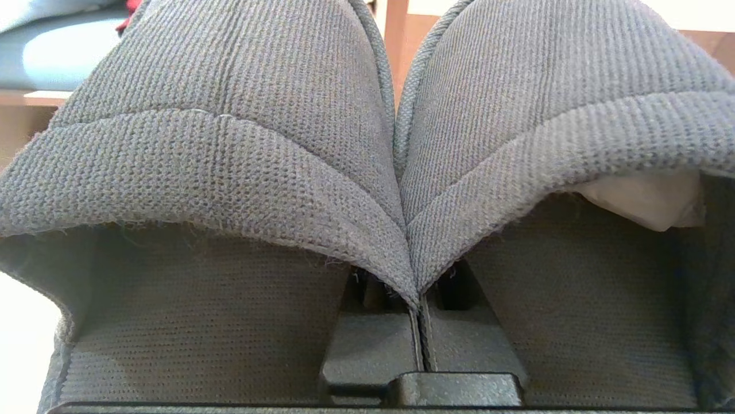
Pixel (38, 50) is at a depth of 64 cm.
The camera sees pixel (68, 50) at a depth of 65 cm.
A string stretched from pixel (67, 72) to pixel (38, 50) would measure 5 cm.
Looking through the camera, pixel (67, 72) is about 67 cm away.
